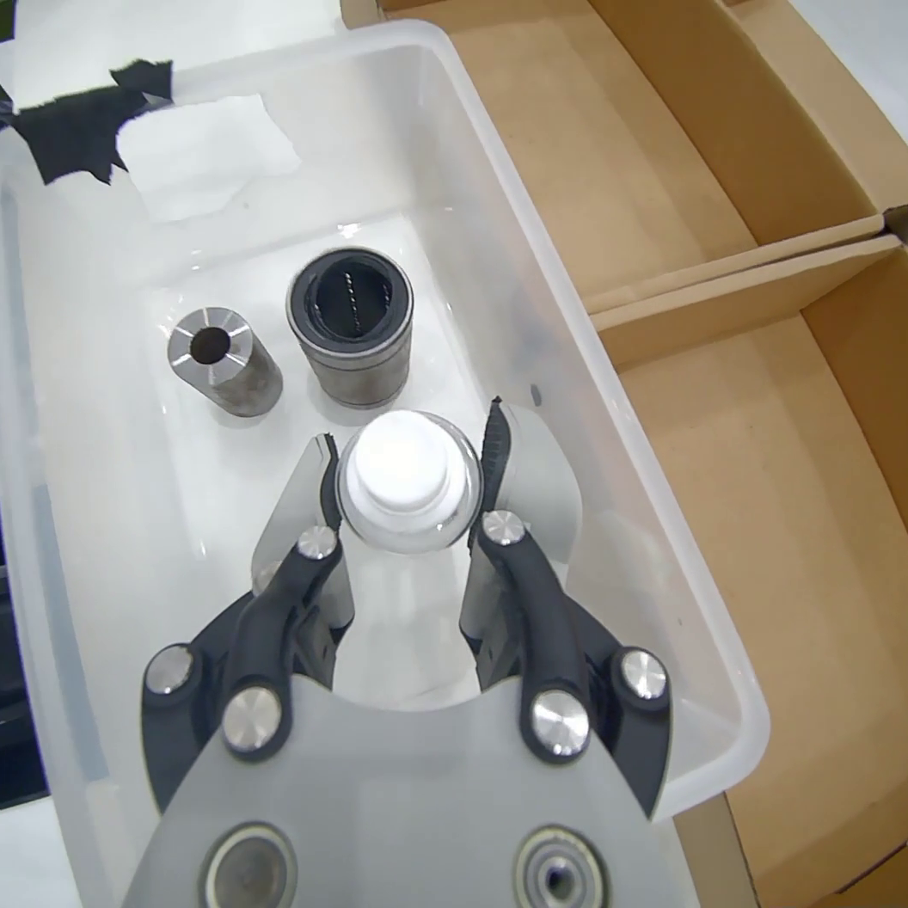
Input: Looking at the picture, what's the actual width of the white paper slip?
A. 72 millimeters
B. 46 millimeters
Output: B
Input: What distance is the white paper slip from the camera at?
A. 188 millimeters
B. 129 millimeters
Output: A
